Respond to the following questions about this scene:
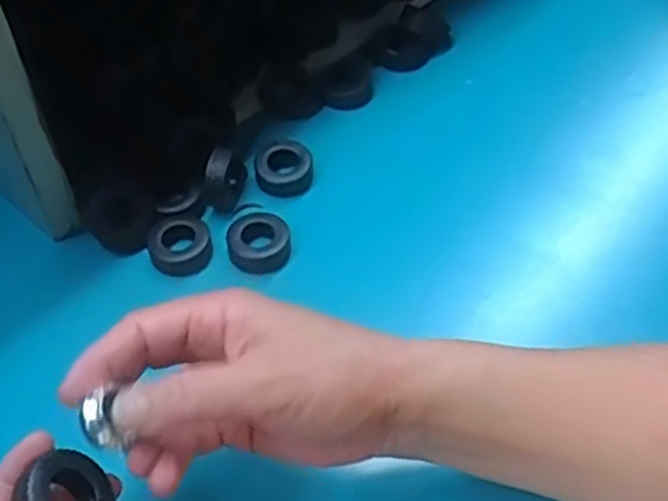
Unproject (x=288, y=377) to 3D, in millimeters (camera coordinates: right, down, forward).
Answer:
(-17, 47, 281)

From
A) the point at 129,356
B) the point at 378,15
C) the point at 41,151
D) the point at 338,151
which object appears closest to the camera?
the point at 129,356

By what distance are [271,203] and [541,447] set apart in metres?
0.242

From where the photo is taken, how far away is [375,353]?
30.3cm

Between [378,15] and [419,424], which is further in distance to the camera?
[378,15]

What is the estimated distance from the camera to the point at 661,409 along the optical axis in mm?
313

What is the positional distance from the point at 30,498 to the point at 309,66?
37.5cm

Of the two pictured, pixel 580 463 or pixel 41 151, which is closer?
pixel 580 463

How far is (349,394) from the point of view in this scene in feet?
0.950

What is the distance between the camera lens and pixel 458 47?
588mm

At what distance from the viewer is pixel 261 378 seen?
27.9 centimetres

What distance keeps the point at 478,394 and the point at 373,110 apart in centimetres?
30.1

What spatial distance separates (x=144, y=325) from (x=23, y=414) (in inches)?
8.19

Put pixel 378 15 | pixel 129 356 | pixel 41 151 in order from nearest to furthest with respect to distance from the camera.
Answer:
1. pixel 129 356
2. pixel 41 151
3. pixel 378 15

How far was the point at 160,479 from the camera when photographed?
0.943ft

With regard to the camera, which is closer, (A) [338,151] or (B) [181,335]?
(B) [181,335]

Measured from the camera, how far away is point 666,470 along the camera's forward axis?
0.312 m

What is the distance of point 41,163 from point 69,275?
77 millimetres

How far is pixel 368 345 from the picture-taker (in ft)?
0.998

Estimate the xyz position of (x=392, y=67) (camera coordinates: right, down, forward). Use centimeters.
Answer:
(4.3, -13.6, 58.0)

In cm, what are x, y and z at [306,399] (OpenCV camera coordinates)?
(-1.0, 5.5, 28.3)

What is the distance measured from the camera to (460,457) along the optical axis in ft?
1.055

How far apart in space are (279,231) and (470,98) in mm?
190
